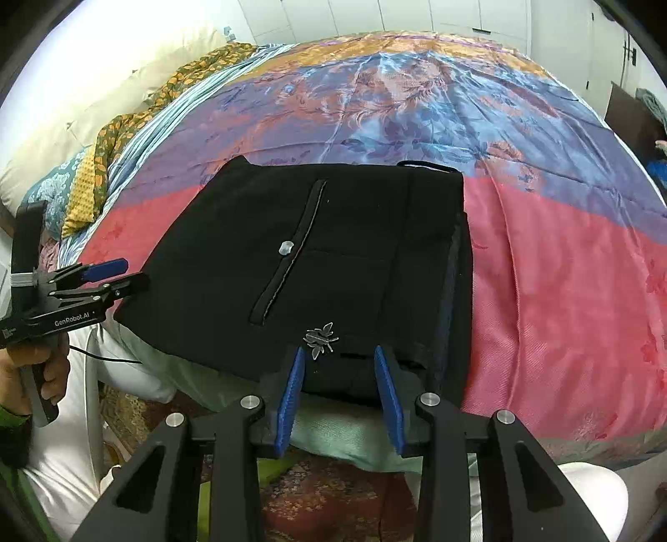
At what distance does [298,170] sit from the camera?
209 mm

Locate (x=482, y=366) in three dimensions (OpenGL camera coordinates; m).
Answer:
(0.094, -0.052, -0.142)

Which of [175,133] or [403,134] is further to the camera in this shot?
[175,133]

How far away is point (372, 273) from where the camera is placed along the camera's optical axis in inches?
5.86

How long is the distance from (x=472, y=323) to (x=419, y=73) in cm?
57.0

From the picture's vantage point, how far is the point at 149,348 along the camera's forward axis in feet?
0.73

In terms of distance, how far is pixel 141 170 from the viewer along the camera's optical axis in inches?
20.52

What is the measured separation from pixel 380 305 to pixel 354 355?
0.03 metres

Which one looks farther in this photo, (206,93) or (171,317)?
(206,93)

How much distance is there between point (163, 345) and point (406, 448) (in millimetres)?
178

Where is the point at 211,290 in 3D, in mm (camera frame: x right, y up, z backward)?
(-92, -3, -172)

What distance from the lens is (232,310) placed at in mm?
159

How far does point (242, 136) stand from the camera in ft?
1.36

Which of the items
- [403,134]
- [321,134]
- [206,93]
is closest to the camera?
[403,134]

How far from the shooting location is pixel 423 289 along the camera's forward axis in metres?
0.14

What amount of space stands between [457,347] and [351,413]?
0.08m

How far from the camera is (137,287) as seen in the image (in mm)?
184

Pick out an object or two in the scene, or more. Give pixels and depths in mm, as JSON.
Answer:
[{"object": "silver insect-shaped emblem", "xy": [320, 339], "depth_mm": 136}, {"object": "patterned rug", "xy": [325, 496], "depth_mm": 469}, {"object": "small pale button", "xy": [287, 247], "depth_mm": 174}]
